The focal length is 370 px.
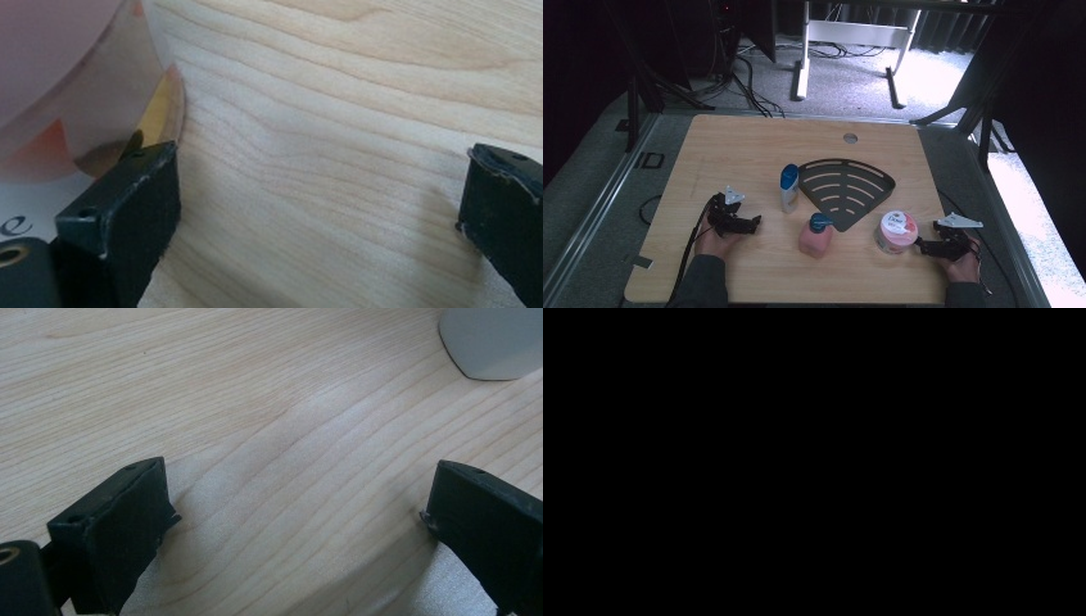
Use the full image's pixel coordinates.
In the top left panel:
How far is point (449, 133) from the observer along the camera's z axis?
115mm

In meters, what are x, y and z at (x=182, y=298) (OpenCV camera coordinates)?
(-0.023, 0.038, 0.096)

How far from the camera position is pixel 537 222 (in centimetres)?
6.6

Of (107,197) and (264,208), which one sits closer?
(107,197)

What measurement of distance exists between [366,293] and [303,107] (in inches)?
2.35

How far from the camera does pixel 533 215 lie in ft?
0.218

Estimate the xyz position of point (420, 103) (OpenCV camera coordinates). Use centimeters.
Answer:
(5.0, -1.7, 12.1)

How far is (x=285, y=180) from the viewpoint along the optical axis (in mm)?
110

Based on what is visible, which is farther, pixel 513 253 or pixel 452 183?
pixel 452 183

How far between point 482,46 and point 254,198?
100 mm

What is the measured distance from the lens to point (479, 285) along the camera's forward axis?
95mm

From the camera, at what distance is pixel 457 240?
0.101 meters

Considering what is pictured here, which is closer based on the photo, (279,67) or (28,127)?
(28,127)

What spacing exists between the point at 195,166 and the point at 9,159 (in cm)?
5.2

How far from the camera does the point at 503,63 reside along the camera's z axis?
12.7 centimetres

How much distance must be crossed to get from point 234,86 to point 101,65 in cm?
5.6

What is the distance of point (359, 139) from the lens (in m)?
0.115
